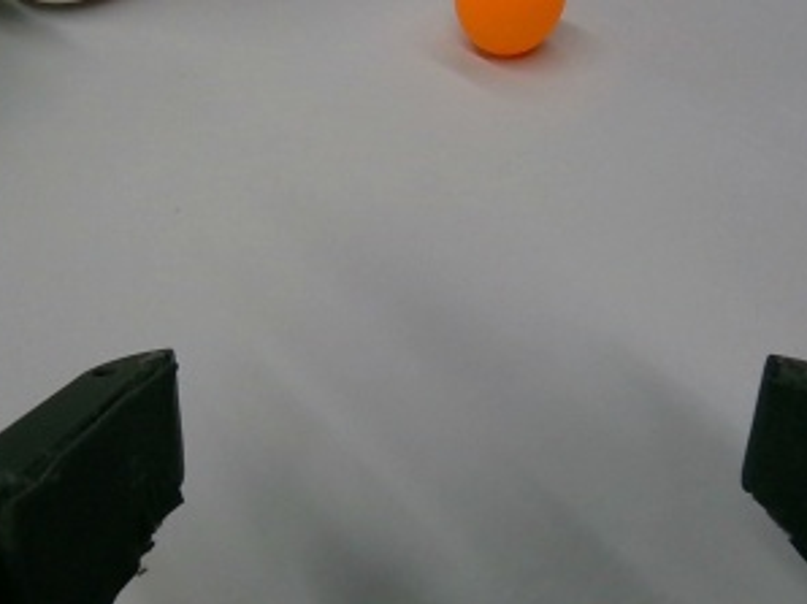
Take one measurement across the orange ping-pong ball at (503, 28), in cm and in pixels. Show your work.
Real size ≈ 3.2 cm
Endpoints: (464, 28), (553, 28)
Size in the image = 553 − 464 = 89 px
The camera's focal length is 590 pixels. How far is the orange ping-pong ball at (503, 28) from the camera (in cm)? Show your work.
Distance from the camera = focal length × real size ÷ size in the image = 590 × 3.2 ÷ 89 = 21.2 cm
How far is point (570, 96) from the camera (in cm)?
20.8
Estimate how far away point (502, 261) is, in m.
0.167
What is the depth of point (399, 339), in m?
0.153
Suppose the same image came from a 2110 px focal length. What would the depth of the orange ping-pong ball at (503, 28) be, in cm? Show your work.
Distance from the camera = focal length × real size ÷ size in the image = 2110 × 3.2 ÷ 89 = 75.9 cm
